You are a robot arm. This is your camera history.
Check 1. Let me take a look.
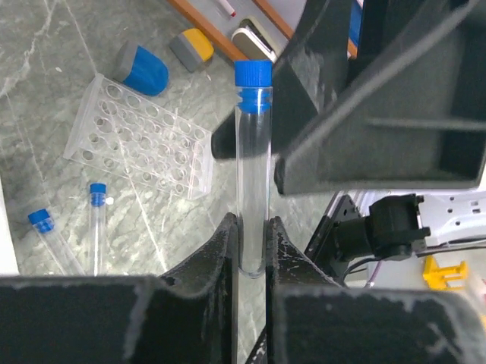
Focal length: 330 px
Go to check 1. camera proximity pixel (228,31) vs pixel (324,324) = pixel (324,324)
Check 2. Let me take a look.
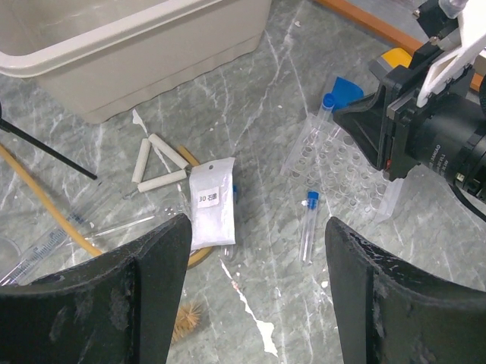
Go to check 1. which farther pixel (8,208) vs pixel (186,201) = pixel (186,201)
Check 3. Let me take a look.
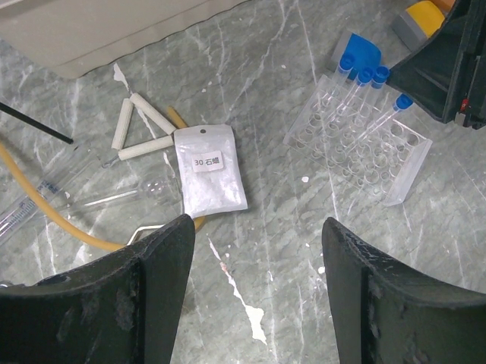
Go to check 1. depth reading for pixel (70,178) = 11.6 inches
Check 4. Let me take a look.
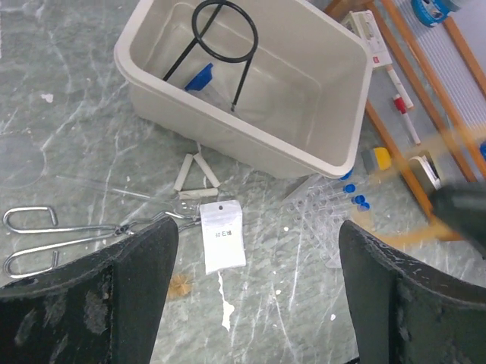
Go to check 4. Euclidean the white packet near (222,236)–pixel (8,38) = 14.1 inches
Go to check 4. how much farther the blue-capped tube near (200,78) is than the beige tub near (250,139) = 3.8 inches
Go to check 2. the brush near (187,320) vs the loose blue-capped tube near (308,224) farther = the loose blue-capped tube
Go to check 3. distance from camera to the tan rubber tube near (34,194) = 12.1 inches
